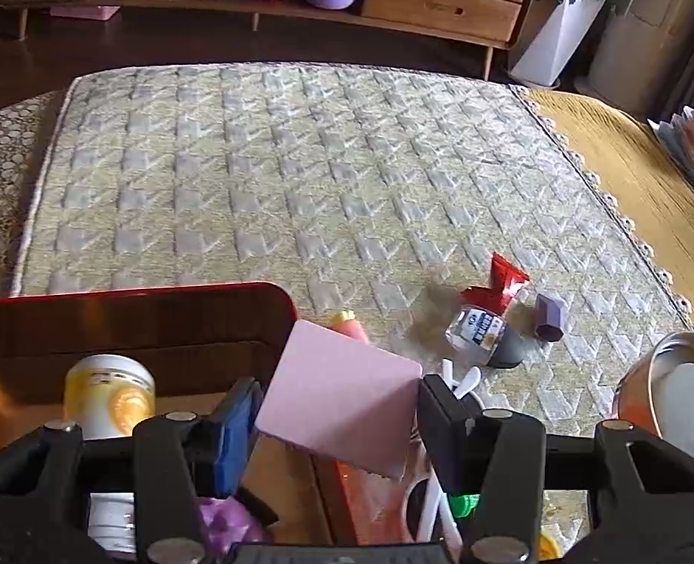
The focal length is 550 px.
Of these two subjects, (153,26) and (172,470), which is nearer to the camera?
(172,470)

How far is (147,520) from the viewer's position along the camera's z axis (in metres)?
0.07

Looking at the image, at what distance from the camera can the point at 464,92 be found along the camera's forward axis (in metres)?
0.60

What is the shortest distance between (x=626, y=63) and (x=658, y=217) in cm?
145.8

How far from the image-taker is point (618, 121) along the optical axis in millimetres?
641

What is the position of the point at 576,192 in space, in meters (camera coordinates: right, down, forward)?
(0.225, -0.086, 0.504)

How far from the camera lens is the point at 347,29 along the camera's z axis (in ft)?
5.55

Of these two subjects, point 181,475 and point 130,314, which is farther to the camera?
point 130,314

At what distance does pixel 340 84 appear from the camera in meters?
0.55

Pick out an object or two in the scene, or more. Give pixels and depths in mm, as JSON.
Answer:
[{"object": "pink block", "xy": [341, 401], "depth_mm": 143}]

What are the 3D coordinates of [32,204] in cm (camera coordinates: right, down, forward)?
(-23.4, -5.6, 36.1)

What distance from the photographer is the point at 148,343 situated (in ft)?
0.94

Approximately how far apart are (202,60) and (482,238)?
4.307 ft

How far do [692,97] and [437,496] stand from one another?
1.79 m

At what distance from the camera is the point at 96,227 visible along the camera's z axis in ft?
1.18

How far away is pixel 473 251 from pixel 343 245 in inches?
4.00

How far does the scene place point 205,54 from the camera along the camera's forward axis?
1.49m

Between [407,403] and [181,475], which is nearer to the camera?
[181,475]
